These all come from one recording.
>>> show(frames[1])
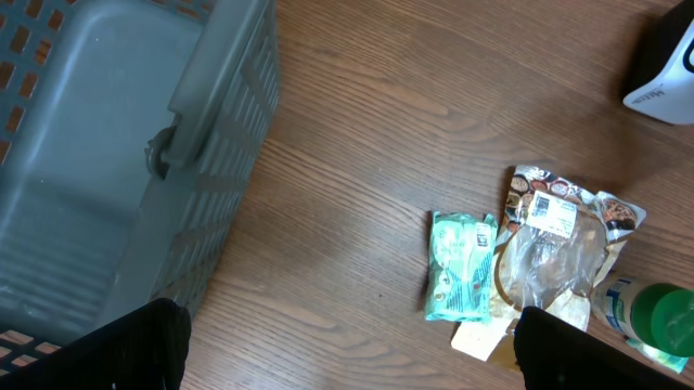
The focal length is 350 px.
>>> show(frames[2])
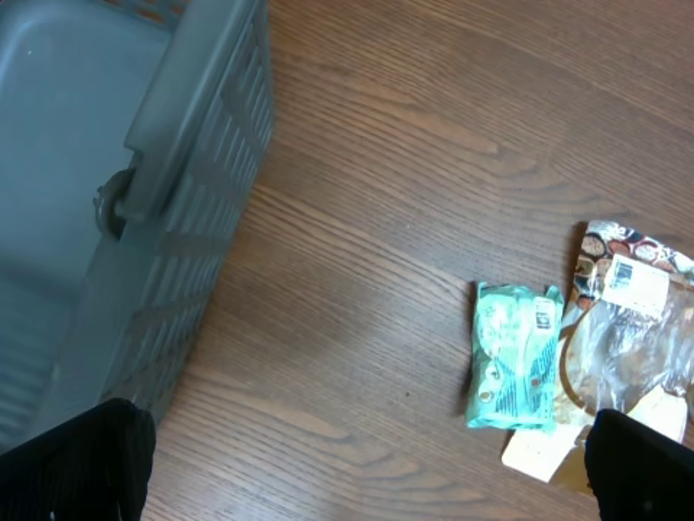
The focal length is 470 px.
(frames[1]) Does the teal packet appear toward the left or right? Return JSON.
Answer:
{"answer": "right"}
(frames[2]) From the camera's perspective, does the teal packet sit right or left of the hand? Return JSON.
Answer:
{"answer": "right"}
